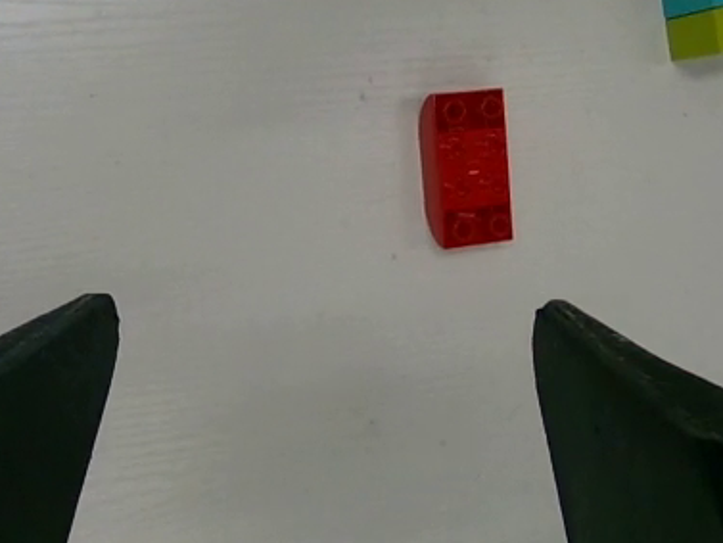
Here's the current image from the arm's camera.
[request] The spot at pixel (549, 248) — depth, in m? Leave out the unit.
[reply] 0.34
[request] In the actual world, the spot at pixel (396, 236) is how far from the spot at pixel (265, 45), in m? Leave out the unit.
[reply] 0.09
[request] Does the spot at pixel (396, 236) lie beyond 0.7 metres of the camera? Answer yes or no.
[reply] no
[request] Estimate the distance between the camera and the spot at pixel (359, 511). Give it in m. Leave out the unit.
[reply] 0.33
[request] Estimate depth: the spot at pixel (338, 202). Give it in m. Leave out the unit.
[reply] 0.31
